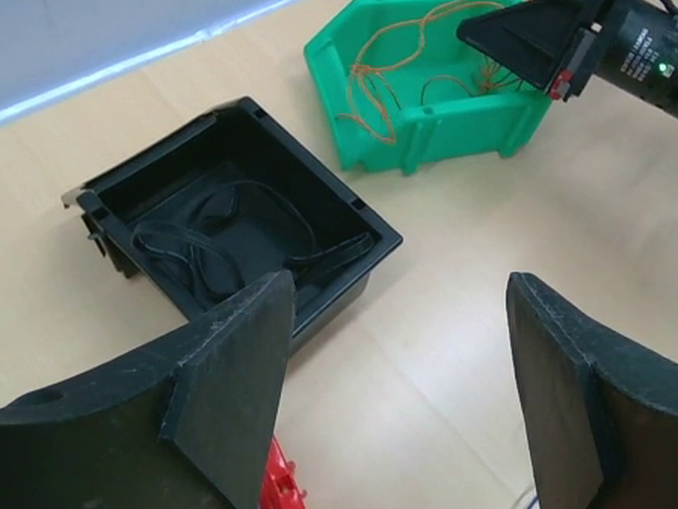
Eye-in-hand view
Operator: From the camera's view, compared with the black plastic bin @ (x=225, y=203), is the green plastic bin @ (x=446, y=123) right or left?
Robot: right
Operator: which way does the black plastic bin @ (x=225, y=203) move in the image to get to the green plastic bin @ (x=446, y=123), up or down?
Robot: up
